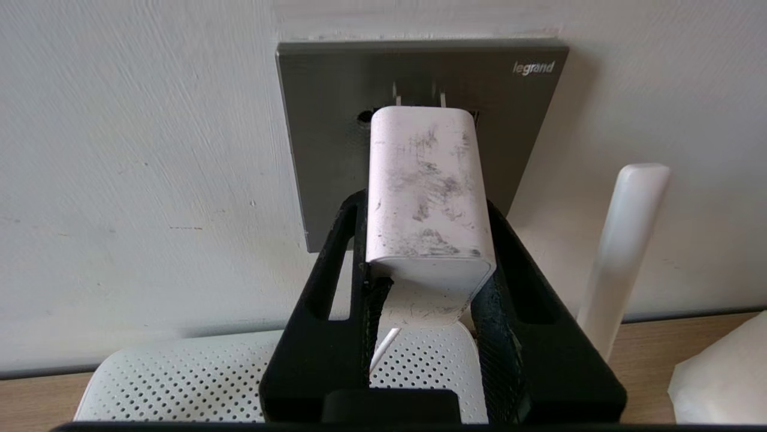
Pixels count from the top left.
What width must the gripper clear to close on the white adapter? 0.030 meters
How far does the camera sit from the white router? 0.203 meters
How far does the dark grey wall socket lie from the point of view of this shot? 0.128 meters
How far does the white adapter lie from the point of view of this shot? 0.101 meters
